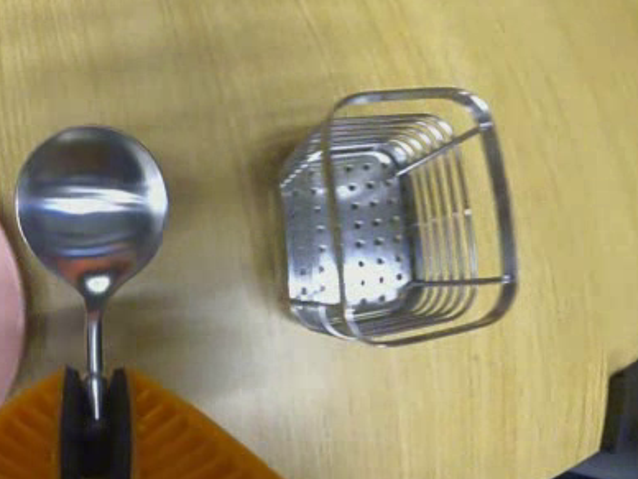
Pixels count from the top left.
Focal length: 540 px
Which of the spot at [556, 221] or the spot at [170, 148] is the shorter distance from the camera? The nearer one is the spot at [170, 148].
Compute the norm of the vector from the spot at [170, 148] to the metal spoon seen at [92, 204]. Close to 155 millimetres.
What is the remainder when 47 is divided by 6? It is 5.
How far back from the lens is the spot at [375, 129]? I'd say 270 millimetres.
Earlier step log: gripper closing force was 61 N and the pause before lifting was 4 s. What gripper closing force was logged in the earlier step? The logged gripper closing force was 61 N.
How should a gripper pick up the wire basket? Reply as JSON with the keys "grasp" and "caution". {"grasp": "pinch one side of the rim", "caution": "grip gently so the thin wires do not bend"}
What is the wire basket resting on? The wire basket is resting on the wooden table.
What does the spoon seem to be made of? Shiny metal, probably stainless steel.
What's the range from the camera to the metal spoon seen at [92, 204]? Somewhere near 133 millimetres.
